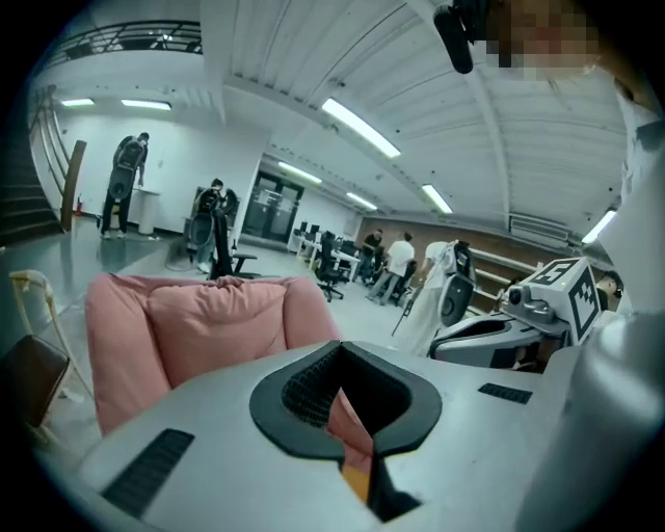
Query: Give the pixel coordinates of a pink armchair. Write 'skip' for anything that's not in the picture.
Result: (x=197, y=334)
